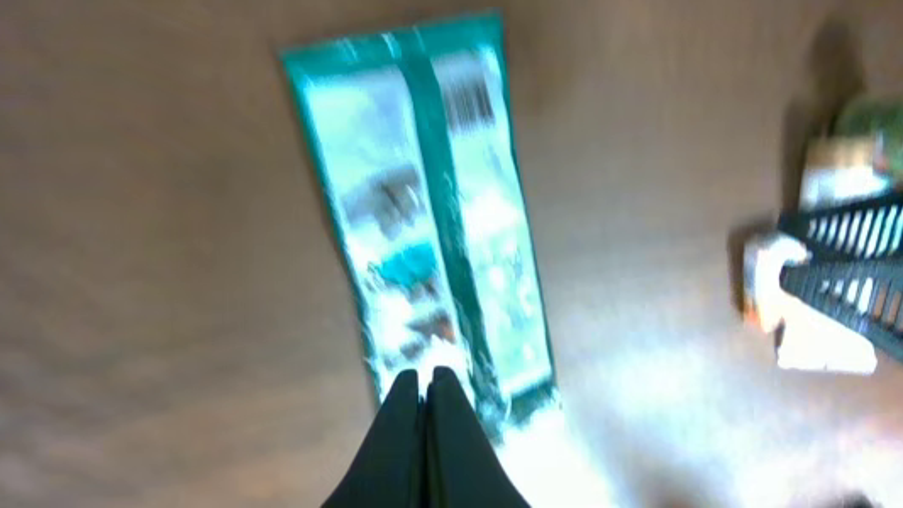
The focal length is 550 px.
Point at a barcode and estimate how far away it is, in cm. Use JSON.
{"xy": [468, 104], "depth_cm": 35.7}
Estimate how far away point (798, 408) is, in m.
0.55
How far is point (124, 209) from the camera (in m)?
0.30
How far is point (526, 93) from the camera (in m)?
0.39
